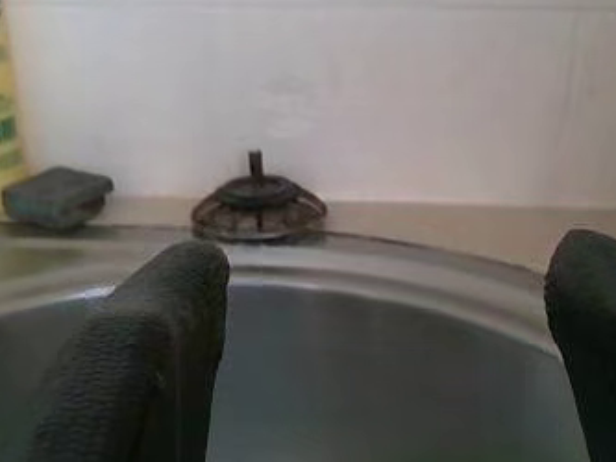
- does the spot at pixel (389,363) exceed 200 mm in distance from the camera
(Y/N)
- Y.
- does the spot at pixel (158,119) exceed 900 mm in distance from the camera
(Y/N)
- N.
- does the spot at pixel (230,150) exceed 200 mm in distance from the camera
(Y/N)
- Y.
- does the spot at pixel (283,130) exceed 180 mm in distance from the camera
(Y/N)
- Y.
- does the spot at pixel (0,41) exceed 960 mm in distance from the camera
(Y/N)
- N.
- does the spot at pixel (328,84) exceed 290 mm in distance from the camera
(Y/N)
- Y.
